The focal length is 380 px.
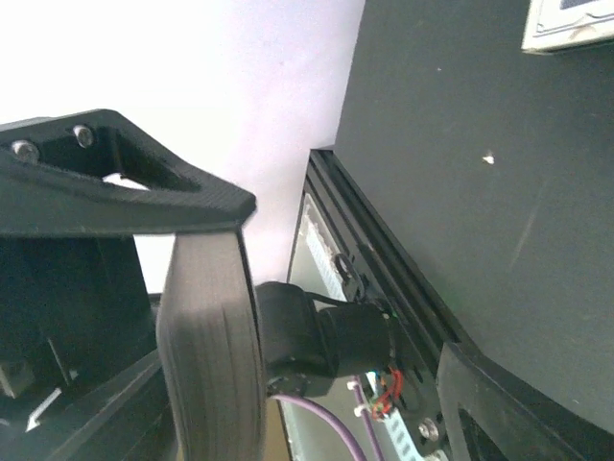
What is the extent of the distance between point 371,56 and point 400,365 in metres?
0.303

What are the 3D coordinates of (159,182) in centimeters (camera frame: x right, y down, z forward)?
(-4.6, -1.6, 12.1)

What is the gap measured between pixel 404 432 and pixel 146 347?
0.273m

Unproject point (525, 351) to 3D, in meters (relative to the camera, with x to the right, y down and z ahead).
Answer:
(0.131, 0.070, 0.218)

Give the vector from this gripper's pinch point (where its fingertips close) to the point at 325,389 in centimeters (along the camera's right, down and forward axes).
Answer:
(1.6, 9.7, 21.3)

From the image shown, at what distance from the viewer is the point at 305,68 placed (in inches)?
19.82

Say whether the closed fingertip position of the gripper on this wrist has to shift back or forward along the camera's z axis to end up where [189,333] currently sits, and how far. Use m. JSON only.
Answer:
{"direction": "back", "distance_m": 0.026}

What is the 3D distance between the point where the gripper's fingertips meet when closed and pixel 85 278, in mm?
93

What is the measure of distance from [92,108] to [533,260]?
50.6 cm

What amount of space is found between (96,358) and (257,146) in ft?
1.470

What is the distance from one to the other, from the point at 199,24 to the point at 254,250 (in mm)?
367

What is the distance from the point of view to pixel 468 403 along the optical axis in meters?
0.078

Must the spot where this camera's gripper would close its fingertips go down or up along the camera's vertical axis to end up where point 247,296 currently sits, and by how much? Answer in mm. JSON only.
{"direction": "up", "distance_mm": 21}

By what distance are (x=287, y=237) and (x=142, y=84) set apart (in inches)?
13.19

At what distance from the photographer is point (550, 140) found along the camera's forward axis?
0.200 m

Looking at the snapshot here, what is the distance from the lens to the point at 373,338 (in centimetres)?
32.0

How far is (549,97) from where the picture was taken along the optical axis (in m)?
0.200

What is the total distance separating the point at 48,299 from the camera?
0.403 feet

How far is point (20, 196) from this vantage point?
9.1 centimetres

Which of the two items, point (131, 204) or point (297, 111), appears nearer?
point (131, 204)

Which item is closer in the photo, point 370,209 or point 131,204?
point 131,204

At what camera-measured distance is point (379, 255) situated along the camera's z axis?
0.375 metres

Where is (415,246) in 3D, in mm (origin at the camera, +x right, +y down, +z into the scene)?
(97, 13, 323)

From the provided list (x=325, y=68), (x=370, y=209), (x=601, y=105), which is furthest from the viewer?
(x=325, y=68)

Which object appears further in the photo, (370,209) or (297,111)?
(297,111)

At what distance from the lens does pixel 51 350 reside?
128mm

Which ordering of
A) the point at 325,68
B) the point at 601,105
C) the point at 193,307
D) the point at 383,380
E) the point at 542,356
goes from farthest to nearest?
1. the point at 325,68
2. the point at 383,380
3. the point at 542,356
4. the point at 601,105
5. the point at 193,307
